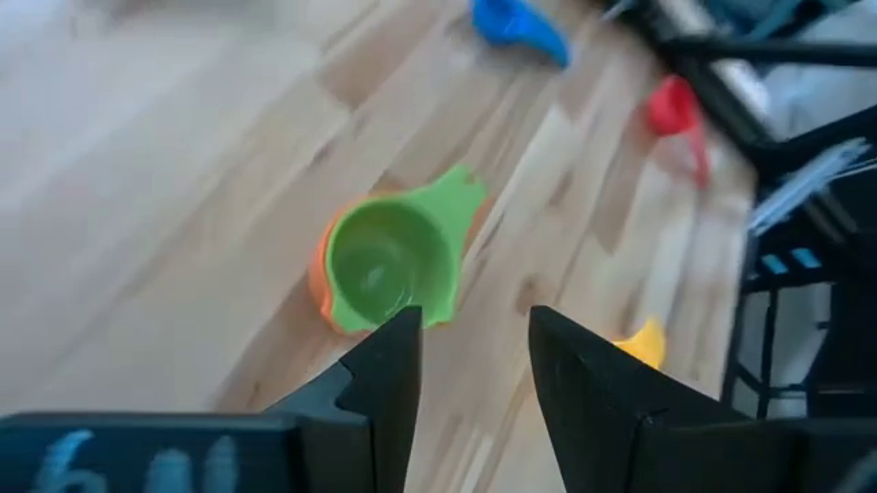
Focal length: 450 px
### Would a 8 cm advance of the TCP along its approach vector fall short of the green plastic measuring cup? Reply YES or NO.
YES

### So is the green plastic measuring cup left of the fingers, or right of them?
left

